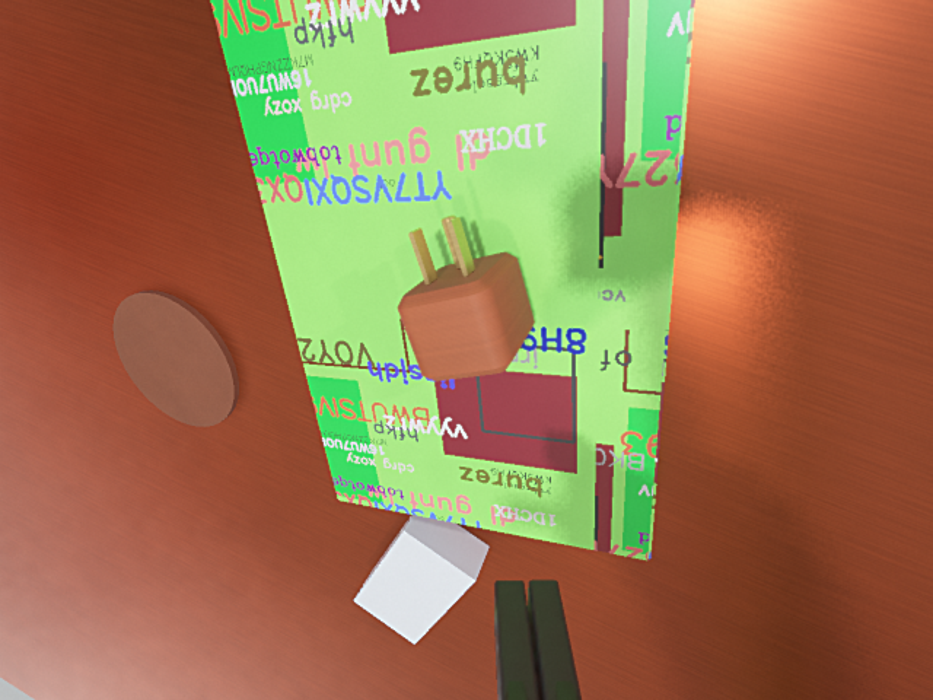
Query: Give the two-axis move, ignoring depth, that centers the gripper on the plug. [cm] Just the number. Count right and up as positive.
Result: -1.2, 4.3
Query: how should u move the fingers to reach the spot at (376, 288) (side, height, depth)
[cm] Just the number. Count right and up and forward as positive.
Result: -4.6, 3.5, 11.0
Query: whats the distance gripper tips -> the coaster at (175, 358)
[cm] Just the number.
Result: 26.6
Query: Need to know: does aligning with the block require a leftward move of the jaws? Write 1 for yes and 0 for no.
Result: 1
Query: Give me the side offset to the spot at (98, 209), measured from the fingertips. [cm] Just the number. Use signs: + is right.
Result: -20.6
Query: Left of the end effector or right of it, where's the spot at (901, 381)?
Result: right
